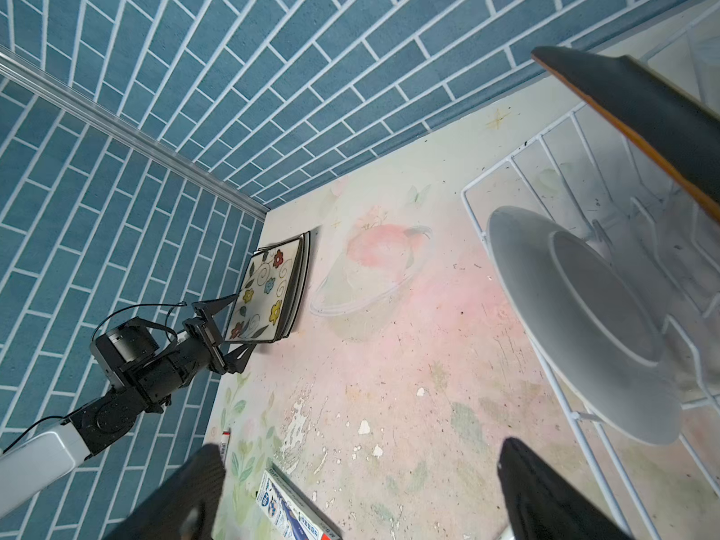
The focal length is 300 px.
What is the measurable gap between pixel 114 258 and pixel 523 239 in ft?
2.610

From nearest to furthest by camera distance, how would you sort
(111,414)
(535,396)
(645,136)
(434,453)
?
(645,136), (535,396), (434,453), (111,414)

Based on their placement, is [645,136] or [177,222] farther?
[177,222]

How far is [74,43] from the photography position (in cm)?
54.0

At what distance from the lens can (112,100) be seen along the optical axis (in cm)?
64.3

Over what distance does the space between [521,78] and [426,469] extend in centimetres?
51.7

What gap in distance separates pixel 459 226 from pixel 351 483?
14.20 inches

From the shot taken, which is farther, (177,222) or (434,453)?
(177,222)

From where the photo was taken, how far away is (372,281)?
50.5cm

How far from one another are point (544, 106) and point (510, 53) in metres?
0.090

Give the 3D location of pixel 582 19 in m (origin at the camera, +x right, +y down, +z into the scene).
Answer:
(0.271, -0.286, 0.386)

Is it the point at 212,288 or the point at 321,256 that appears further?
the point at 212,288

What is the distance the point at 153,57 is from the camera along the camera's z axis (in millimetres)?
538

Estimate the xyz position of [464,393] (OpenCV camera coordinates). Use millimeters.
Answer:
(120, 133, 345)

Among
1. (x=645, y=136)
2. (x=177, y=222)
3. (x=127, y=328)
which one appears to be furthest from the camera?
(x=177, y=222)

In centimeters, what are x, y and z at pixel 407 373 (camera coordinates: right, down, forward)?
(6.4, 13.1, 40.3)

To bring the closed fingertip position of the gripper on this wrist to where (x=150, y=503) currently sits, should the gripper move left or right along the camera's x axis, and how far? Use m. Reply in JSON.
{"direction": "left", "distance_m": 0.042}

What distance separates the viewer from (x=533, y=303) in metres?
0.183

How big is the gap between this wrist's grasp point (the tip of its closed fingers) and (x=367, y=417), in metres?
0.357

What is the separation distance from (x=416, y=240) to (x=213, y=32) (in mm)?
434

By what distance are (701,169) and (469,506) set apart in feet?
1.053

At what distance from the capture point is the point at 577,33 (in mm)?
399

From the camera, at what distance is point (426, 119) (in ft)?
1.819

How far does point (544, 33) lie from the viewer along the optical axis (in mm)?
405

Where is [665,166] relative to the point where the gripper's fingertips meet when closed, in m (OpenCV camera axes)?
(0.121, -0.092, 0.029)

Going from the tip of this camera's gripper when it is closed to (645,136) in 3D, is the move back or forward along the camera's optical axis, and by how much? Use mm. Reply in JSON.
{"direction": "forward", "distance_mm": 38}

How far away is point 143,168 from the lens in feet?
2.408
